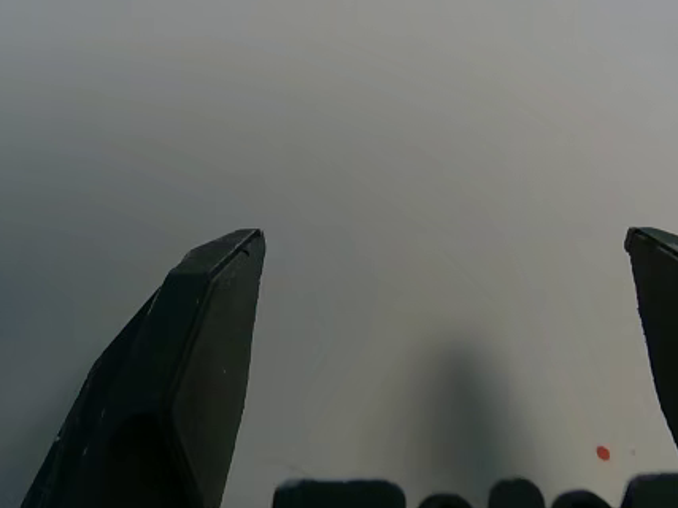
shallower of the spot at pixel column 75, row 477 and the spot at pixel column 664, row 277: spot at pixel column 75, row 477
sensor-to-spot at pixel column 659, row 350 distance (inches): 4.2
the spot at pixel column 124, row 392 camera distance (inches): 3.3
